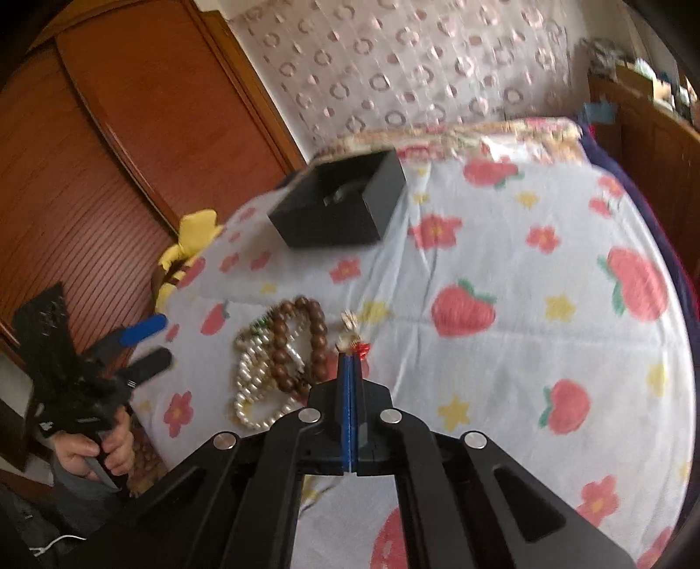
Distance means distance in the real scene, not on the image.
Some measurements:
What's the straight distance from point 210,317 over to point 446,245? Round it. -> 29 cm
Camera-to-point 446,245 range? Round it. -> 23 cm
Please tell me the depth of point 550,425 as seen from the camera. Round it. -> 11 cm
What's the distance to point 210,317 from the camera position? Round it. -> 31 cm
